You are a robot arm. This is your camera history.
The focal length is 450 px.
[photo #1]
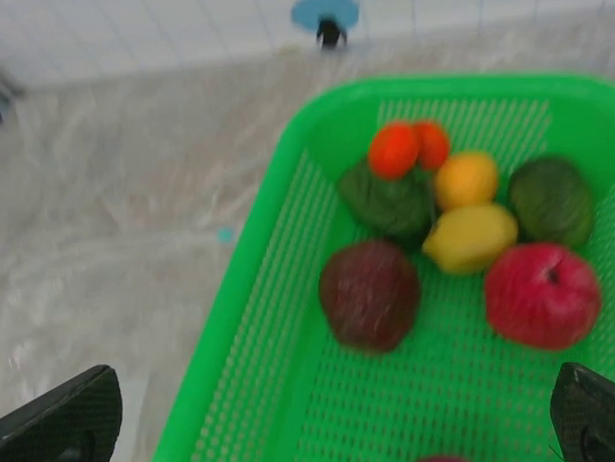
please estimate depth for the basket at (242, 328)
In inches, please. approximately 11.9 inches
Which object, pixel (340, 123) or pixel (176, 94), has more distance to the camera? pixel (176, 94)
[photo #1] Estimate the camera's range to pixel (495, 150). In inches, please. approximately 14.3 inches
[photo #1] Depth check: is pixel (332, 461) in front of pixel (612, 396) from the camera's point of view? nope
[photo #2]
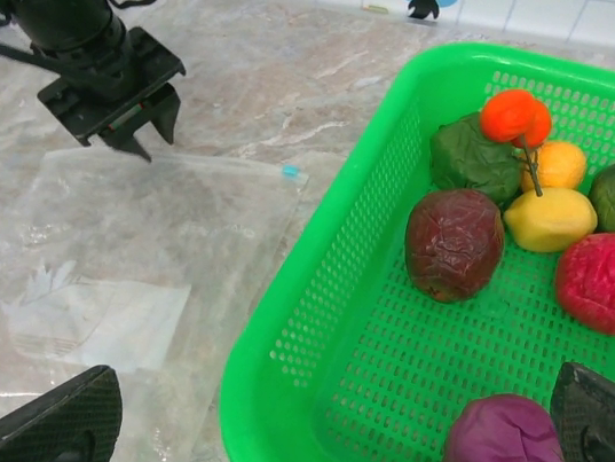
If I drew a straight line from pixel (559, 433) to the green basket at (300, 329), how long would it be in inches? approximately 7.9 inches
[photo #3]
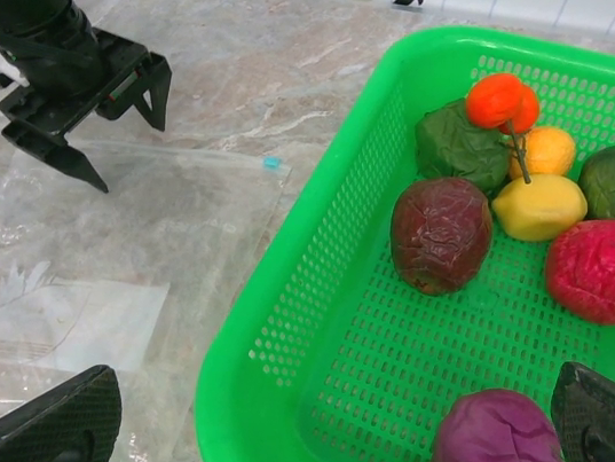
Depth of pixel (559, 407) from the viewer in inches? approximately 3.5 inches
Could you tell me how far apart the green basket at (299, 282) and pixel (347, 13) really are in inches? approximately 15.9 inches
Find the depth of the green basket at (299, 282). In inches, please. approximately 11.1 inches
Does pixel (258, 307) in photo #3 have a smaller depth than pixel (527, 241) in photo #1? yep
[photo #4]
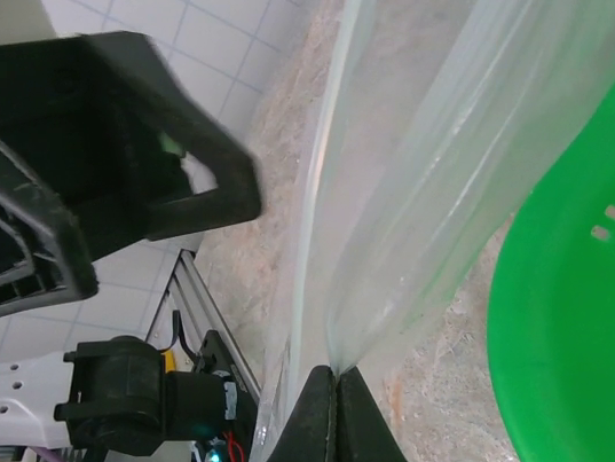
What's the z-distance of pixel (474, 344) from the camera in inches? approximately 9.8 inches
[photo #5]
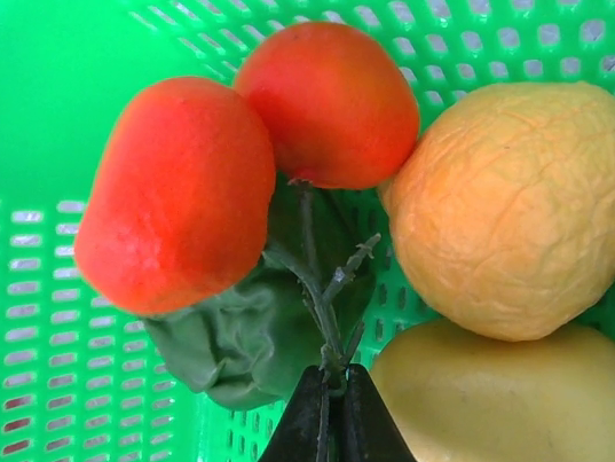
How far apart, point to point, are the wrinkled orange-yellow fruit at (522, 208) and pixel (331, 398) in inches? approximately 1.9 inches
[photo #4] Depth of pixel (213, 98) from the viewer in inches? approximately 25.8 inches
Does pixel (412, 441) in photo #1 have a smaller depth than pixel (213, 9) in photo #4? yep
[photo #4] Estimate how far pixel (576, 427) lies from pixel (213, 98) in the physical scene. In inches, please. approximately 24.7 inches
